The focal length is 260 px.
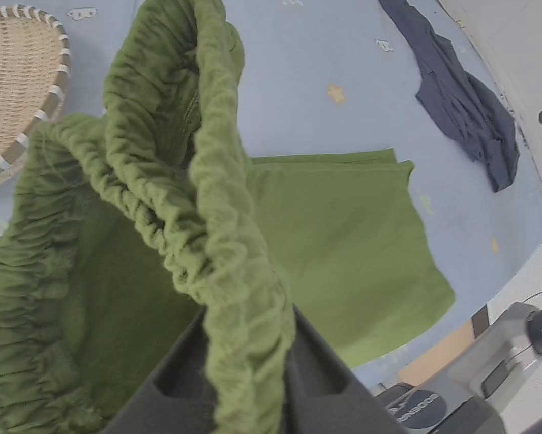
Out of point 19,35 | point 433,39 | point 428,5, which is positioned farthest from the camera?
point 428,5

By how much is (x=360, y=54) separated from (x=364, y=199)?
11.97 inches

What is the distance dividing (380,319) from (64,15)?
63.9cm

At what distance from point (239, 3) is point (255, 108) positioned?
239mm

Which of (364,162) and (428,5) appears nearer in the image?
(364,162)

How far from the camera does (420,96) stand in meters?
0.468

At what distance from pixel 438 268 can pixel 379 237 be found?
139mm

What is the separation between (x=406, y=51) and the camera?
1.643 feet

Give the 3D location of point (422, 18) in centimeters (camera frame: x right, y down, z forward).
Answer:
(42.7, -50.6, 52.5)

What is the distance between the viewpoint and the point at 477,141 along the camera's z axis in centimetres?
45.5

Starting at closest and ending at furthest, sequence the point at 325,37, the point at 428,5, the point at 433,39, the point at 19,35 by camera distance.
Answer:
the point at 19,35, the point at 325,37, the point at 433,39, the point at 428,5

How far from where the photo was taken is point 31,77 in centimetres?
23.5

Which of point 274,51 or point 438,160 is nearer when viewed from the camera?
point 274,51

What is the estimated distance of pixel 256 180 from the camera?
12.05 inches

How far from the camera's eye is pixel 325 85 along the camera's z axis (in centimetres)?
39.0

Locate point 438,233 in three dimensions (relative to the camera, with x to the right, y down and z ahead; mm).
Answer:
(277, 37, 405)

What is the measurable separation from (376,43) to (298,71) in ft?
0.809

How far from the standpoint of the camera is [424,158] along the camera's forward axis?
0.432m

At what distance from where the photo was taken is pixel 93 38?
0.277 m

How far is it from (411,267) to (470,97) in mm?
463

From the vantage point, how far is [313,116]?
0.369 meters

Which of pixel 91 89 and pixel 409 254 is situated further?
pixel 409 254

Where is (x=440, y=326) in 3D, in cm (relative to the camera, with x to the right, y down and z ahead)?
(26.1, 18.0, 37.2)
